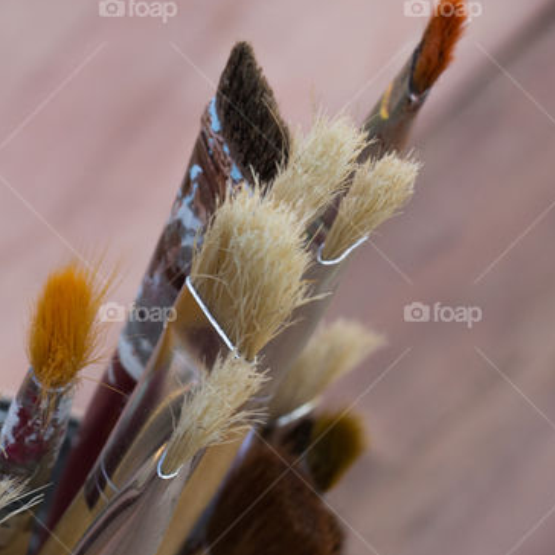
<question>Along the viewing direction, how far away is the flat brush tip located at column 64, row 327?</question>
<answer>0.298 metres</answer>
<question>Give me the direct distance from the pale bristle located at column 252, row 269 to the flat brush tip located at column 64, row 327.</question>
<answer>0.035 metres</answer>
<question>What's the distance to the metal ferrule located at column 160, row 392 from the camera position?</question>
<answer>0.295 metres</answer>
